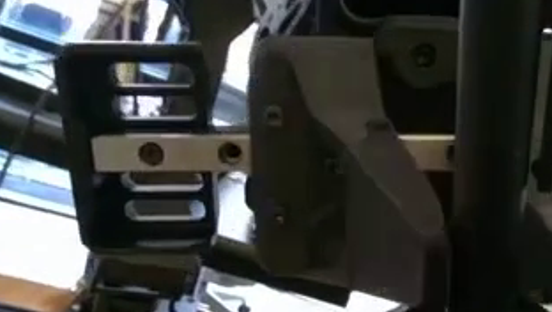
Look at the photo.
Prompt: Looking at this photo, what's the depth of the spot at 372,144?
Response: approximately 13.0 cm

Prompt: What distance separates the spot at 317,256 from the camera?
Response: approximately 14.7 cm

Prompt: Is the spot at 84,112 further away from the camera than the spot at 460,296?
Response: yes

Prompt: Work out how far the spot at 358,64 is from the camera's viewpoint.
Response: approximately 14.8 cm

